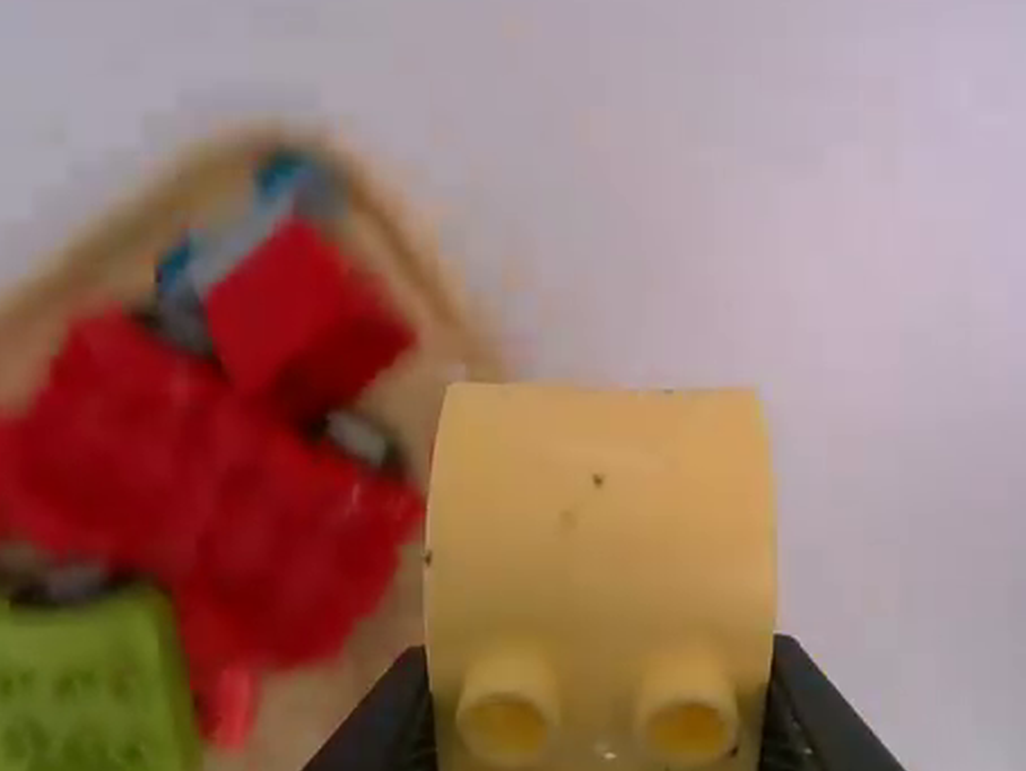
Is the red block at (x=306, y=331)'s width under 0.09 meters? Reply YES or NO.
YES
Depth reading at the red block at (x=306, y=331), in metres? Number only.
0.192
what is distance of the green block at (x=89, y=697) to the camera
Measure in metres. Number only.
0.205
